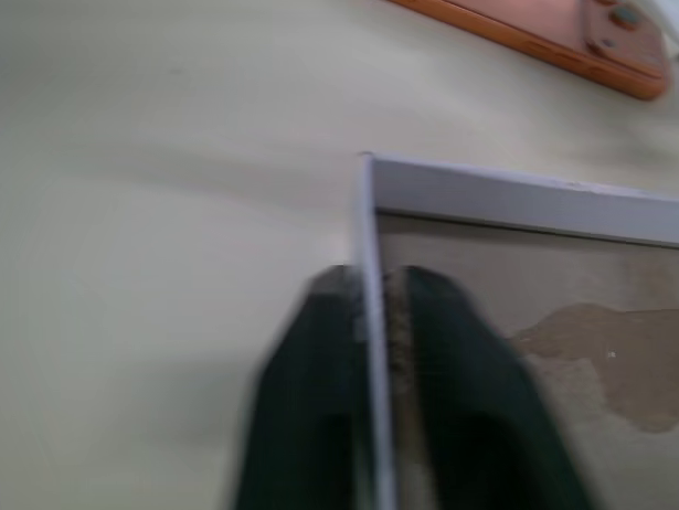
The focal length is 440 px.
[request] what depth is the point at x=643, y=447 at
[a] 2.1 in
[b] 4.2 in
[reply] b
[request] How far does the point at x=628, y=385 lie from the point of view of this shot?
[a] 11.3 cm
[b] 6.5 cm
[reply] a
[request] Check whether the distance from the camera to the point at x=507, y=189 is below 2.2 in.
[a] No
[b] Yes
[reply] a
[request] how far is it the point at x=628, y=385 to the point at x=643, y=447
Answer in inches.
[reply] 0.6 in.
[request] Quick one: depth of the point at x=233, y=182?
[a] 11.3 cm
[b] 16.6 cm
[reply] a
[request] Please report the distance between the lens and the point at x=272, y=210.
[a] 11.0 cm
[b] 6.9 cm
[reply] a
